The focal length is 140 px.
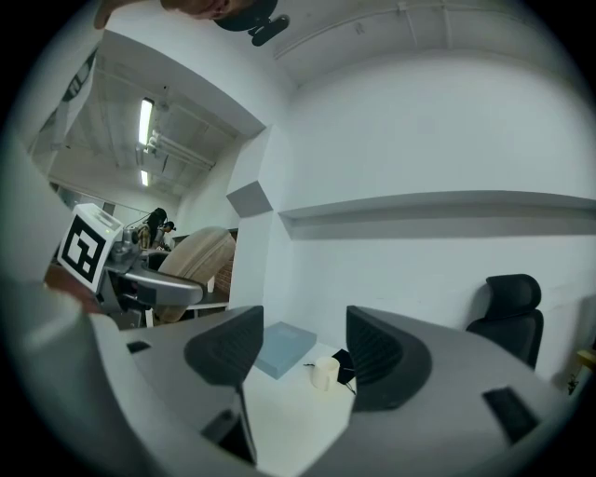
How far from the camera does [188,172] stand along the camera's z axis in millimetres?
3210

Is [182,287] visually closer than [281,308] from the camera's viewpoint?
Yes

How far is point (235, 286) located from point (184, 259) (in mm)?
920

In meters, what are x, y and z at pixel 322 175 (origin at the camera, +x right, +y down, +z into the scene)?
(0.111, -0.333, 0.731)

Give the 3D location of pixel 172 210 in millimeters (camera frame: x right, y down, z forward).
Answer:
(-5335, -1081, 4528)

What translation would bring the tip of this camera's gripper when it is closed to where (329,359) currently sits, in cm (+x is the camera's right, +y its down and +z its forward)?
(10.3, 38.8, 29.9)

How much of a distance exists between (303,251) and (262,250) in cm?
25.6

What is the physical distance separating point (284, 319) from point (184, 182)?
205.11 inches

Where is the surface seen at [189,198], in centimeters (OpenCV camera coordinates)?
(-313.4, -104.0, 322.4)

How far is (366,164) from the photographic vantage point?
598mm

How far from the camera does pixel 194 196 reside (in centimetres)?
288.4

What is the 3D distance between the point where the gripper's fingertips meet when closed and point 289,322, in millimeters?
886

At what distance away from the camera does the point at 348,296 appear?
673 mm

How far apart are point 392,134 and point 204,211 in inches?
98.32

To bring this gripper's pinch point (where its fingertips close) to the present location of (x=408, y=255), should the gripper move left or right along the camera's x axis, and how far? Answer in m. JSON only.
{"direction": "right", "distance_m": 0.497}

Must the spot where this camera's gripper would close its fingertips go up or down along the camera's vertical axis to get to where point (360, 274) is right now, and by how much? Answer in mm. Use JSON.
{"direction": "down", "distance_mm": 139}

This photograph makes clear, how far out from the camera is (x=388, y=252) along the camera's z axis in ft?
2.008

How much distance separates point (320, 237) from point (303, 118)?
1.015 meters

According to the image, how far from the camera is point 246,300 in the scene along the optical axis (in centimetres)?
82.2

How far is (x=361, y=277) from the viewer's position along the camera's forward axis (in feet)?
2.170

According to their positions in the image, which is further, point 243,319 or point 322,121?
point 322,121

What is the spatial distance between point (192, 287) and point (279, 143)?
1.071 meters

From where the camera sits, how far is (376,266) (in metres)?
0.631

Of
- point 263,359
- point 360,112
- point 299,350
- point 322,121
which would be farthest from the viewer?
point 322,121

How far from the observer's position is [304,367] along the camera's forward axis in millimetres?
444

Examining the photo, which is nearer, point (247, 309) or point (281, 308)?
point (247, 309)

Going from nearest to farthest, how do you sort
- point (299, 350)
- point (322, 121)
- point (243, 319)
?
point (243, 319) < point (299, 350) < point (322, 121)
